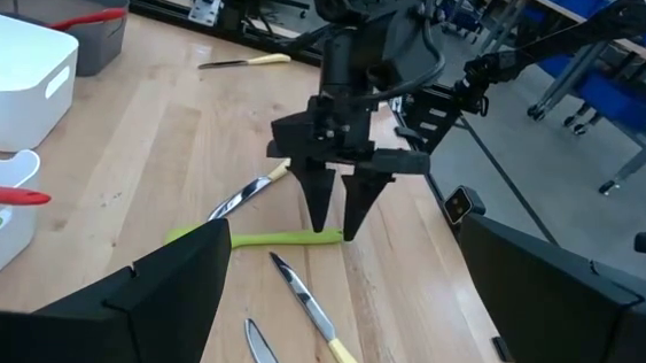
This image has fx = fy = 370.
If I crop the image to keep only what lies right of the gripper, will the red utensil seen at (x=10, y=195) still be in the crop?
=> no
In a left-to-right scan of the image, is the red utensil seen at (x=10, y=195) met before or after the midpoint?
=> before
